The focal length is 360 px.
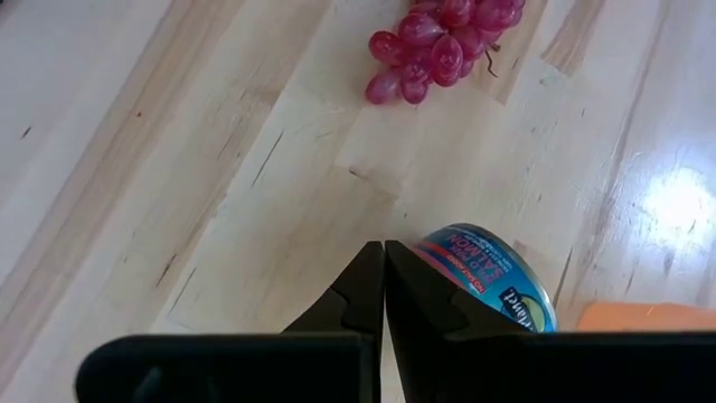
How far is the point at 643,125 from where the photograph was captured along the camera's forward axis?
10.93 inches

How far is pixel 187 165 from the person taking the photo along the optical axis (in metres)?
0.197

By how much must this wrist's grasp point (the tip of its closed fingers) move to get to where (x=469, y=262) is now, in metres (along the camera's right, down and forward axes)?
(0.038, 0.009, 0.047)

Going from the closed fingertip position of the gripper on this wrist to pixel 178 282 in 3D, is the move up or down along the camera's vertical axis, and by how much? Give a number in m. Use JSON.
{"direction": "down", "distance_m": 0.026}

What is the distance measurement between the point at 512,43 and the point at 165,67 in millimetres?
226

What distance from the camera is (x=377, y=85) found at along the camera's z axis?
0.698ft

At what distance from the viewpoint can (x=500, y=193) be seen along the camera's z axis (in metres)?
0.242

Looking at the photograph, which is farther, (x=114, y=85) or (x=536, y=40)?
(x=536, y=40)

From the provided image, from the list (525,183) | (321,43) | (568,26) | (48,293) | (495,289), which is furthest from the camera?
(568,26)

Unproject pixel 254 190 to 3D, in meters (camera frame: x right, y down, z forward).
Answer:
(-0.057, -0.004, 0.204)

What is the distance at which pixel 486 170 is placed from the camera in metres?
0.241

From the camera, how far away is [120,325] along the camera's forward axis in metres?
0.183

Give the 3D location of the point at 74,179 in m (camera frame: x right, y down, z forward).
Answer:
(-0.143, -0.009, 0.183)

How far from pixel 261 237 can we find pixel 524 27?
0.761 feet

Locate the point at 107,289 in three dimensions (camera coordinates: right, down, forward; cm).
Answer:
(-12.6, 4.7, 18.3)

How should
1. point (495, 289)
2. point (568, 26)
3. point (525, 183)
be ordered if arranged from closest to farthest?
point (495, 289) < point (525, 183) < point (568, 26)

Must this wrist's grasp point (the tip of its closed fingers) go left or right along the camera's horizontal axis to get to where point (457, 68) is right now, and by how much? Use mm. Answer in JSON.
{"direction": "right", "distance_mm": 43}

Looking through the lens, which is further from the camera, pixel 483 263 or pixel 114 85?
pixel 114 85

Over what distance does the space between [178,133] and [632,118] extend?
31.9cm

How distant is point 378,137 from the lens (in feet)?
0.738

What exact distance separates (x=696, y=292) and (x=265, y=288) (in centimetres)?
32.0

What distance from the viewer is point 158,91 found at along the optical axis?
0.645ft

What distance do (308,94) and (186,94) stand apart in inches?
2.66

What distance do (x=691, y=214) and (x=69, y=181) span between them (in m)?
0.420

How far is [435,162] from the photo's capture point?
0.233m

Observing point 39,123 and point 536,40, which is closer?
point 39,123

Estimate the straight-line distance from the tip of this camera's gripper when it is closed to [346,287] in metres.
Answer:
0.035
